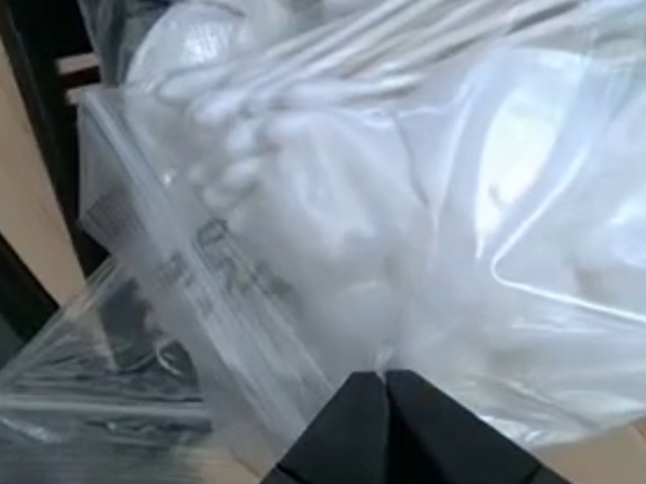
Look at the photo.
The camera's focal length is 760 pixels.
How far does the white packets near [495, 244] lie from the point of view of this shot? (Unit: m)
0.114 m

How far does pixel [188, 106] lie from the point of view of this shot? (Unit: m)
0.125 m

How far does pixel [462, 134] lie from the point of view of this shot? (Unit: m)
0.116 m

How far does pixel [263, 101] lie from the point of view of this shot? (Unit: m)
0.119 m

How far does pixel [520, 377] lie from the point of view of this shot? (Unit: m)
0.118 m

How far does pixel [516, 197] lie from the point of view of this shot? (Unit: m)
0.115 m

